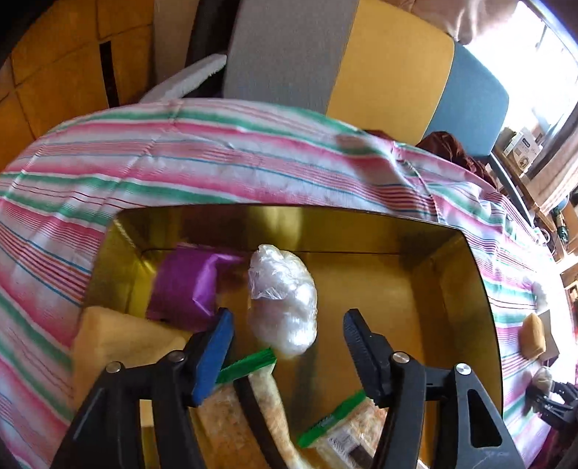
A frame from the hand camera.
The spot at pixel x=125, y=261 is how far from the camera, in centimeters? 12.4
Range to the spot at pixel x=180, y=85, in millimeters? 400
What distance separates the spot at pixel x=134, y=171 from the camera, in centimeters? 20.3
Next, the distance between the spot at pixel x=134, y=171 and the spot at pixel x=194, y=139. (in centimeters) 8.0
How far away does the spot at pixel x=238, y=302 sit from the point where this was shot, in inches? 5.8
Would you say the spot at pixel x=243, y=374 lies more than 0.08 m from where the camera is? Yes.
